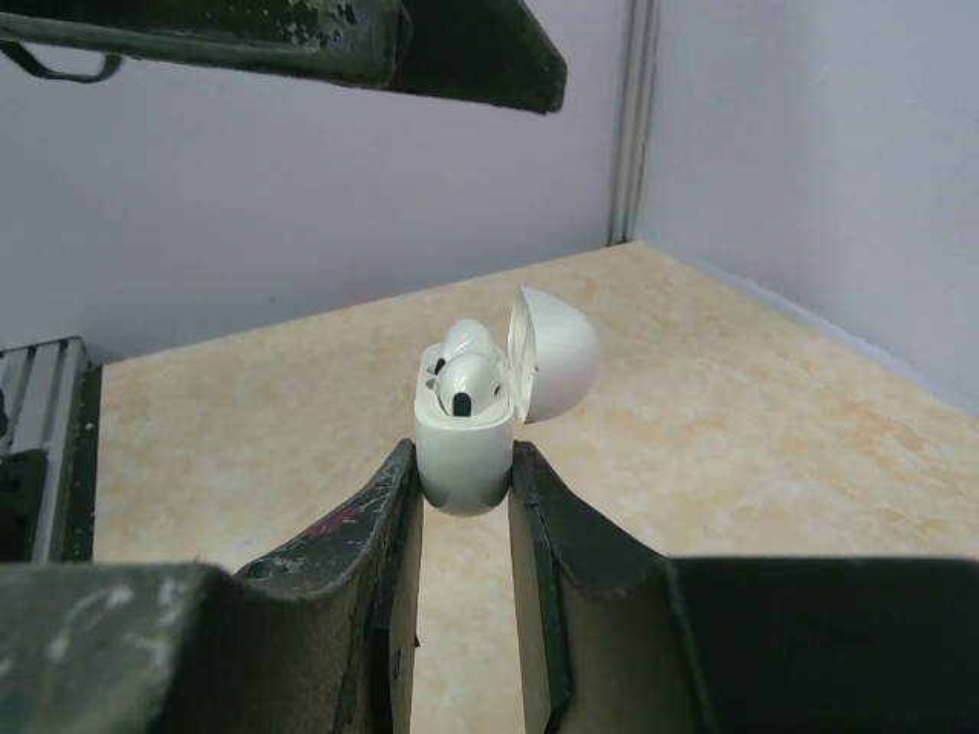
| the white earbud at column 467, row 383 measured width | 13 mm |
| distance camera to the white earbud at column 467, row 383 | 116 mm |
